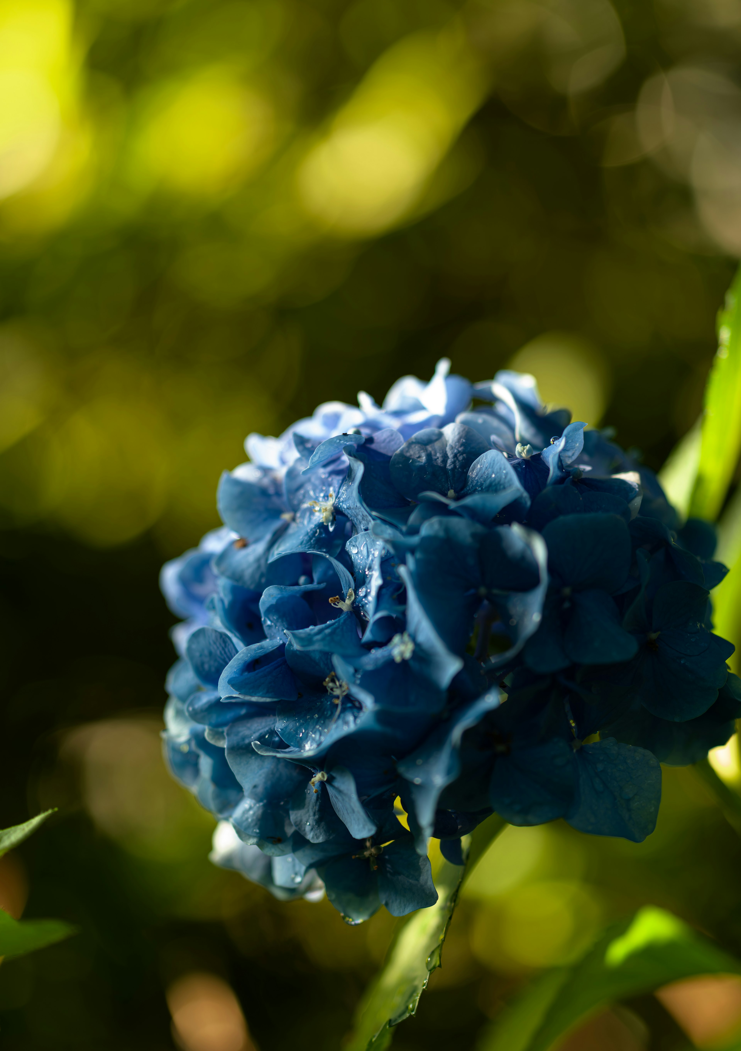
the blue petal near <441, 760> real-world length: 3.9 centimetres.
